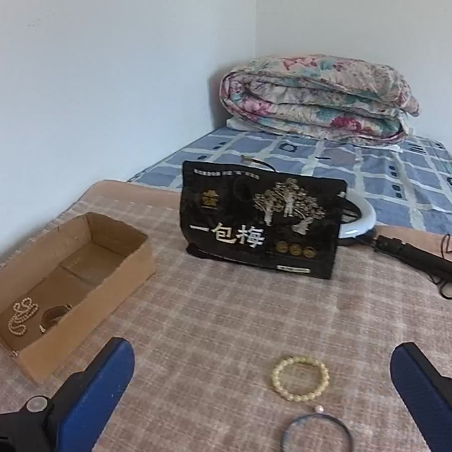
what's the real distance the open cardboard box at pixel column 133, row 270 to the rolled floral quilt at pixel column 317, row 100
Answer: 36.7 in
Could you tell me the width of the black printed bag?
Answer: 5.6 in
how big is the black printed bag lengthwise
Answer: 9.2 in
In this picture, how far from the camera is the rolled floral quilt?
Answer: 40.3 in
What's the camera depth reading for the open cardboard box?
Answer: 15.6 in
